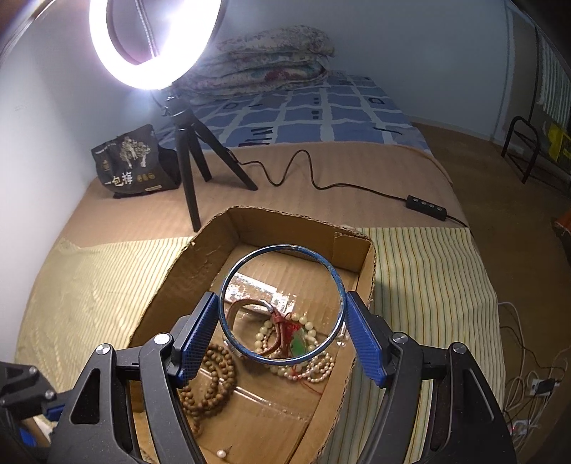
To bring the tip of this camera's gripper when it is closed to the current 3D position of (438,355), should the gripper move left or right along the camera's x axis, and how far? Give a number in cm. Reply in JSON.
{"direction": "right", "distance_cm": 6.2}

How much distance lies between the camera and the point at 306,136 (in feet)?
1.602

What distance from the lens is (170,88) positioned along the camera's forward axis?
209mm

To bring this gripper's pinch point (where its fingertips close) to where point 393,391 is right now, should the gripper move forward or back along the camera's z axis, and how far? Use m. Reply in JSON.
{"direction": "back", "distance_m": 0.082}

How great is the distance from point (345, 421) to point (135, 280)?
0.322 m

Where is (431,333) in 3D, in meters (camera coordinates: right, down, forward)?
(0.155, 0.098, 0.171)

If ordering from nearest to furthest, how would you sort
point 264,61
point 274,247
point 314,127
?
1. point 274,247
2. point 314,127
3. point 264,61

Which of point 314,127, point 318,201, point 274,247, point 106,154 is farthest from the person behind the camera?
point 314,127

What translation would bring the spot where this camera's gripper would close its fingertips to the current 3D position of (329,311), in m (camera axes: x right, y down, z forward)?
(0.047, 0.037, 0.076)

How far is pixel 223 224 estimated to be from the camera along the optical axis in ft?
0.802

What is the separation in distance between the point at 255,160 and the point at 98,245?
380 millimetres

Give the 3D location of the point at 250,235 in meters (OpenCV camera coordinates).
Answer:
(-0.036, -0.002, 0.261)

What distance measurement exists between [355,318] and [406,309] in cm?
14.3

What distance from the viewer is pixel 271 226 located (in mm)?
235

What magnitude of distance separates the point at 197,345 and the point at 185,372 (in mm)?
18

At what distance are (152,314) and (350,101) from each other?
33.19 inches

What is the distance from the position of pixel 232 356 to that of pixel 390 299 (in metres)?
0.171

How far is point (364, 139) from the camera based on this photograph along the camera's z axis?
1.472ft

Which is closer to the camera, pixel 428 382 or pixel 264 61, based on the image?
pixel 428 382

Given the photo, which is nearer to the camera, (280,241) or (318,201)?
(280,241)

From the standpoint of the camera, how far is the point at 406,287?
210 millimetres

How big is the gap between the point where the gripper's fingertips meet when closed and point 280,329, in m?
0.066

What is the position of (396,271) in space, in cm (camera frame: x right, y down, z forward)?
(13.2, 3.9, 22.4)

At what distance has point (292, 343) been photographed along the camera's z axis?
18.2 centimetres

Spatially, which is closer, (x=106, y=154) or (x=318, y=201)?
(x=318, y=201)

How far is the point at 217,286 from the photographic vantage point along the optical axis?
239 mm

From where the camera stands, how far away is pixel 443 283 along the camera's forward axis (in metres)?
0.200
